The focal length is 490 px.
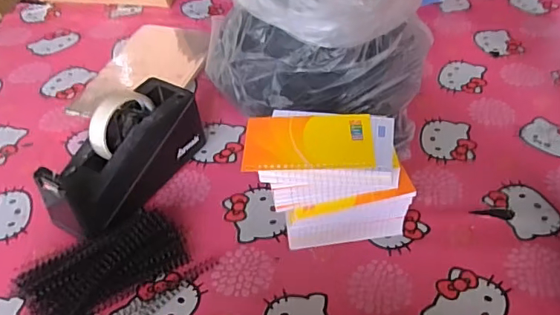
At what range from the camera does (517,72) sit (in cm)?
76.6

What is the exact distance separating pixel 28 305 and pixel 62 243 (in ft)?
0.306

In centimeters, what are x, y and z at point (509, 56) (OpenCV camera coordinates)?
(39.4, -17.1, 80.2)

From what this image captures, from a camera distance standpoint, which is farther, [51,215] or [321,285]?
[51,215]

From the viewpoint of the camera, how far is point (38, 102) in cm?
81.4

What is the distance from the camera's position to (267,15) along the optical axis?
1.978 feet

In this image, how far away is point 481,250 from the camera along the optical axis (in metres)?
0.541

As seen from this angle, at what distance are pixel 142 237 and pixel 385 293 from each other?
0.891ft

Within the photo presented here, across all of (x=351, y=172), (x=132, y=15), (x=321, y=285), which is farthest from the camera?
(x=132, y=15)

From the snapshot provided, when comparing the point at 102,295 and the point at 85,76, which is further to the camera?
the point at 85,76

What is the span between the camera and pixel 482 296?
0.503 metres

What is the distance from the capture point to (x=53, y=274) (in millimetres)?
527

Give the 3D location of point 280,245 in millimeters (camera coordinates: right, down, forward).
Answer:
(3, 102, 571)

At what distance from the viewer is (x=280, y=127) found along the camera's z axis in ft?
1.714

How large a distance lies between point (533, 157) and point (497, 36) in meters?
0.302

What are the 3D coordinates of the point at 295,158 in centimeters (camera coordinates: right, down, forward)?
(1.8, 0.1, 49.0)

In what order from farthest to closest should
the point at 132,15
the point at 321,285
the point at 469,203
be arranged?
the point at 132,15
the point at 469,203
the point at 321,285

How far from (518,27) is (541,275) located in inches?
20.80

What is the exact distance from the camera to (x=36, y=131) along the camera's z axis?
759mm

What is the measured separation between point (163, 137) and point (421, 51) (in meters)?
0.391

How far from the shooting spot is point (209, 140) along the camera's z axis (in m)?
0.710

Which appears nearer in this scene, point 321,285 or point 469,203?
point 321,285

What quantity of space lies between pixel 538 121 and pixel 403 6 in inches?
10.12
